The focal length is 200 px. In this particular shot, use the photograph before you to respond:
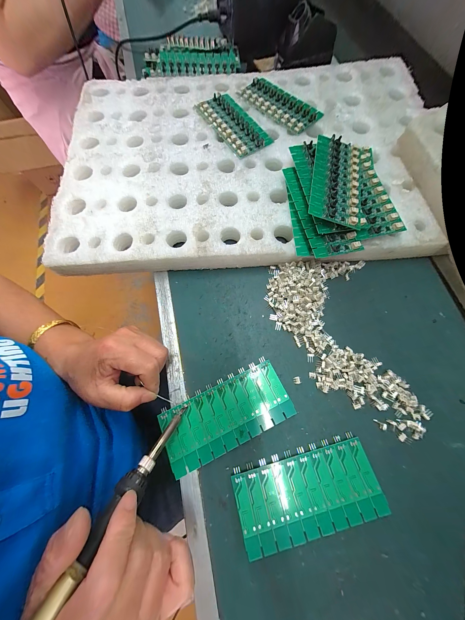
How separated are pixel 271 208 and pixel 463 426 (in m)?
0.34

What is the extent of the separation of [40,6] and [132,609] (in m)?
0.94

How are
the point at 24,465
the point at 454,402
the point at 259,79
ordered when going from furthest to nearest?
the point at 259,79
the point at 454,402
the point at 24,465

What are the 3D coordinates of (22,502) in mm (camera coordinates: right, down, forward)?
(-159, 146, 153)

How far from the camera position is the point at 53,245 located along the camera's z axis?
259 millimetres

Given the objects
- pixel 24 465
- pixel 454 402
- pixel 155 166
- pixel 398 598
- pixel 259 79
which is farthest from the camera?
pixel 259 79

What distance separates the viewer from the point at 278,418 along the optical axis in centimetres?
21.6

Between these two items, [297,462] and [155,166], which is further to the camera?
[155,166]

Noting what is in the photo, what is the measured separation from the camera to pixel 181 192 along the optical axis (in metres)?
0.28

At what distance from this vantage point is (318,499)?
7.72 inches

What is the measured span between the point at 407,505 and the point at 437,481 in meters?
0.04

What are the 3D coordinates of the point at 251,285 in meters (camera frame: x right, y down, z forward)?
(0.026, -0.033, 0.277)

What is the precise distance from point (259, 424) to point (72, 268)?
0.30m

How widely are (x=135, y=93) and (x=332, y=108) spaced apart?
332 millimetres

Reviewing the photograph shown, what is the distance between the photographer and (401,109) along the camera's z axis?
12.37 inches

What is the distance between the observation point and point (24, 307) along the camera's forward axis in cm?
24.6

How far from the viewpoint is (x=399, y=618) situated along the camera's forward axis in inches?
7.01

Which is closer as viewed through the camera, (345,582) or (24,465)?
(24,465)

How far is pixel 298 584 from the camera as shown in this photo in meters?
0.19

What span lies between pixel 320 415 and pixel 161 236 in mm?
289

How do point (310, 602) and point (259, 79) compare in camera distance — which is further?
point (259, 79)

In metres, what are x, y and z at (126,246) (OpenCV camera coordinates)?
(-0.138, -0.082, 0.263)

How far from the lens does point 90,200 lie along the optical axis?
0.924 feet
